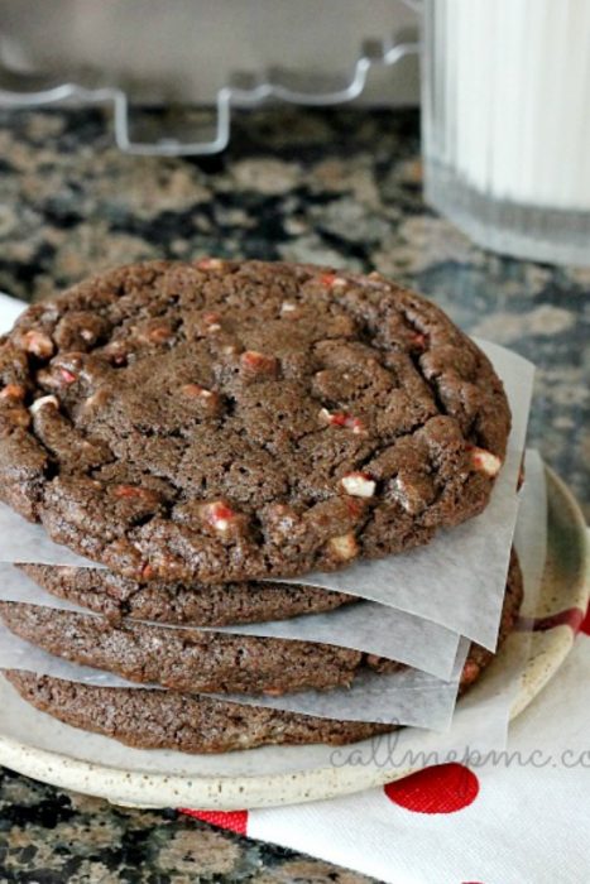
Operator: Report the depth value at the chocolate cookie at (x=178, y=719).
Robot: About 44.5 cm
